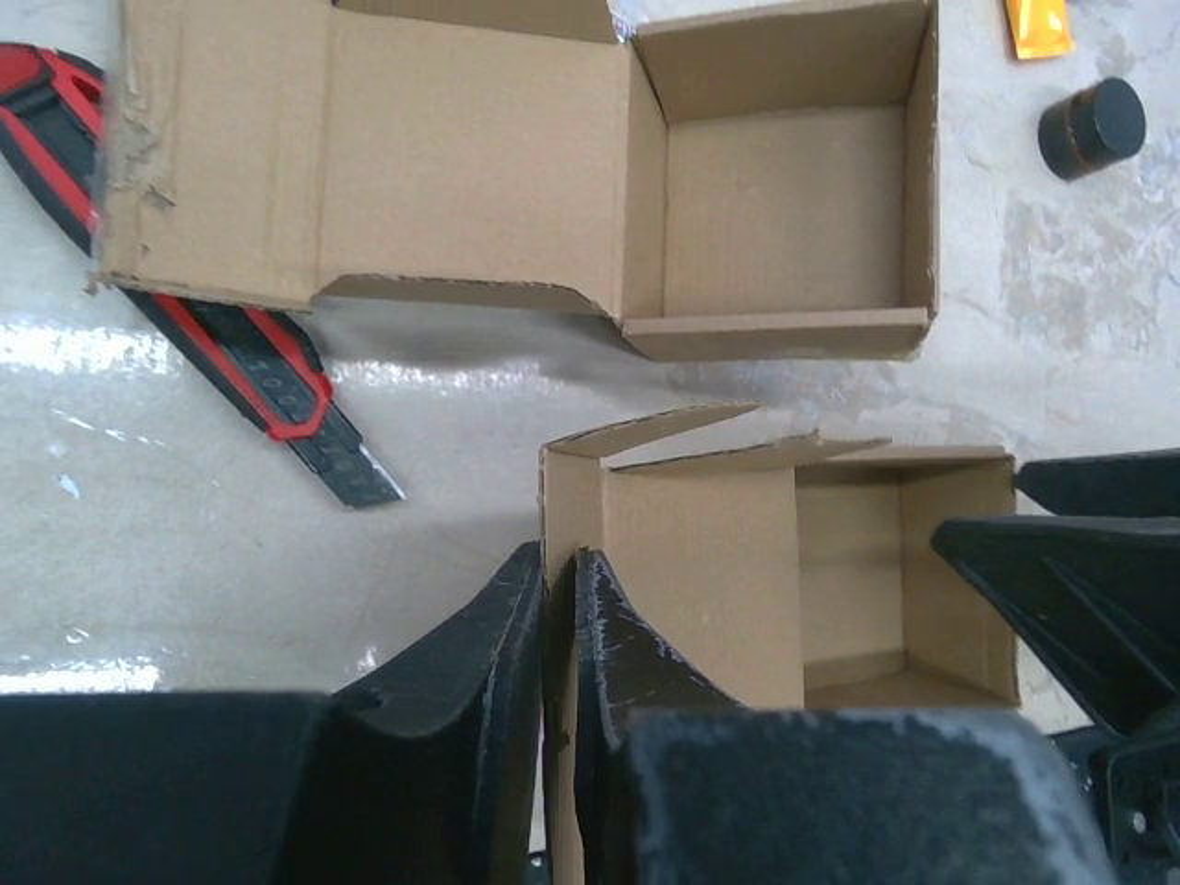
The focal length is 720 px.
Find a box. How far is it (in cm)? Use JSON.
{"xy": [714, 183], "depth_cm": 30.3}
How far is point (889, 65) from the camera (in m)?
0.26
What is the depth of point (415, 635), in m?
0.26
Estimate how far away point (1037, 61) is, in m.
0.41
